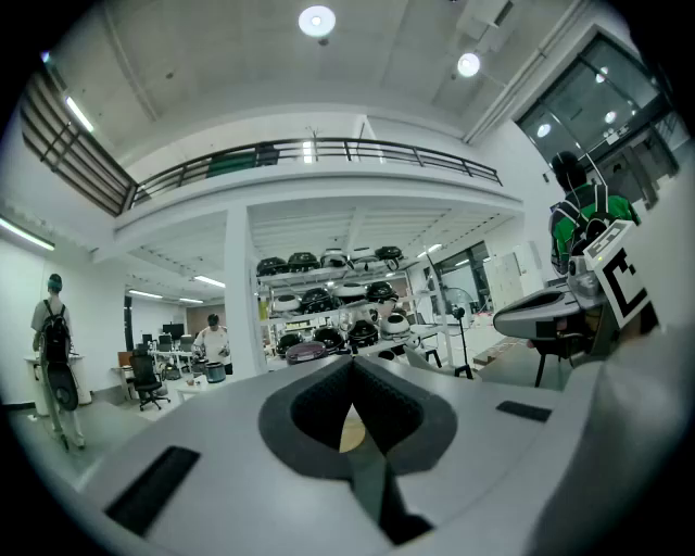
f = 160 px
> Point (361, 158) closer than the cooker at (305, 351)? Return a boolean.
False
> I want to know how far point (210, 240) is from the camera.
2.21 meters.
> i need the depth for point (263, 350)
1.35 meters.
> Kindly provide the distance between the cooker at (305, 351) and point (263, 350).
0.76 meters.
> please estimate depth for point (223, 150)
1.75 meters.
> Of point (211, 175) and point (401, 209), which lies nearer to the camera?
Point (211, 175).
